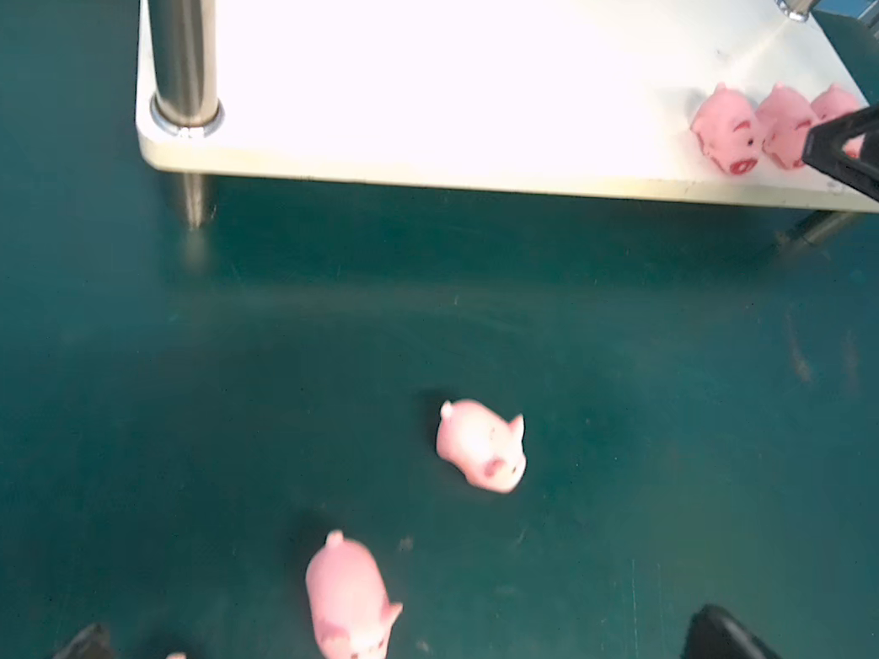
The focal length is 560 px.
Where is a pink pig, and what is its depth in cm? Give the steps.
Pixel: (354, 612)
Edges: (313, 624), (382, 582)
Size in pixels = sqrt((382 - 313)^2 + (624 - 582)^2) = 81 px
True size ≈ 3.0 cm
Distance = focal length * true size / size in pixels = 560 * 3.0 / 81 = 20.7 cm
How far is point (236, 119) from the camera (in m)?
0.25
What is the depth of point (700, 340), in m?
0.36
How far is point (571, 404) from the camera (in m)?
0.31
